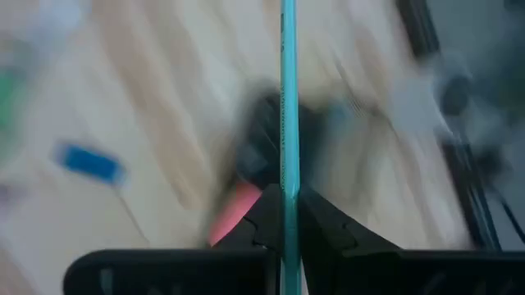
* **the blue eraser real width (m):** 0.023
